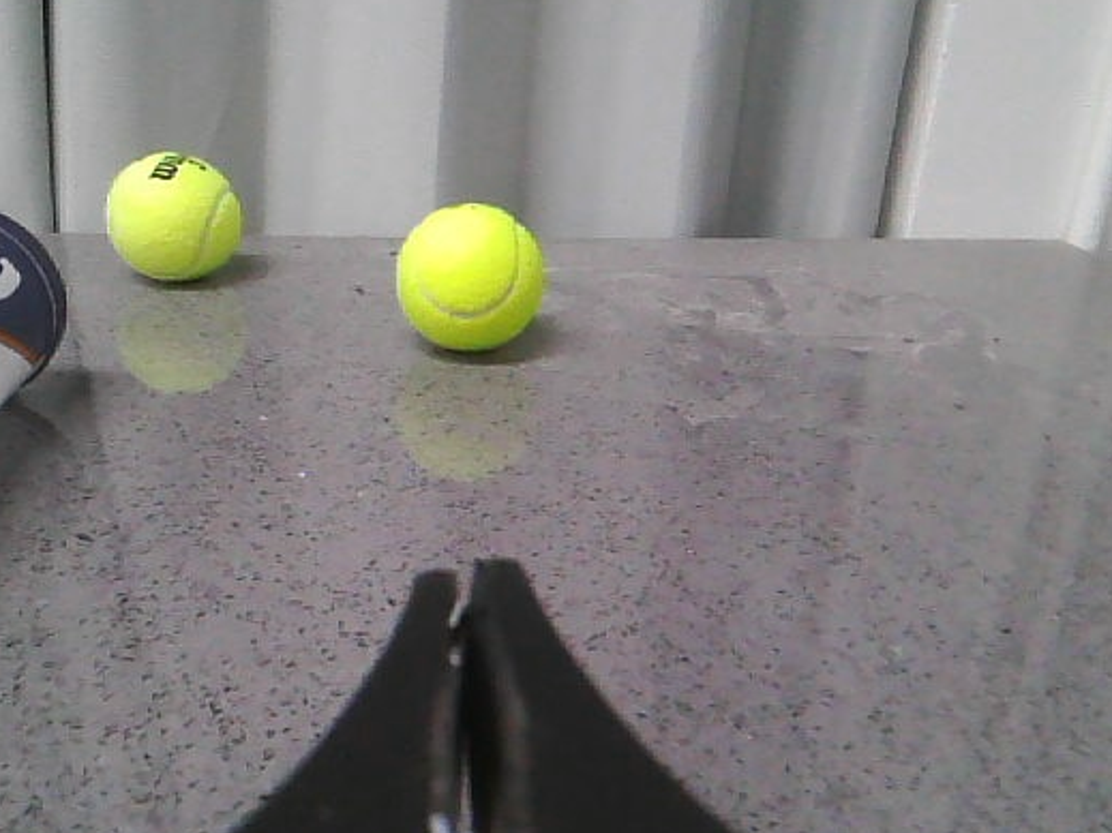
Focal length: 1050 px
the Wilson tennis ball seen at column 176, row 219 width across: 7 centimeters
